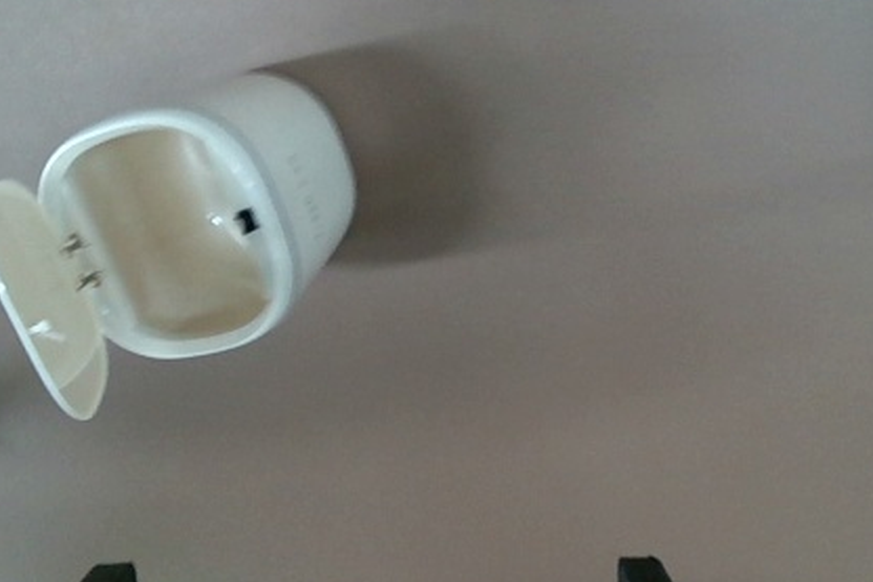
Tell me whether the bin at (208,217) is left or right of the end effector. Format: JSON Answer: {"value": "left"}
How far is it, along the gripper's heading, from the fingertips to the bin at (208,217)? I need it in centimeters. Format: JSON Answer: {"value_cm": 32.7}
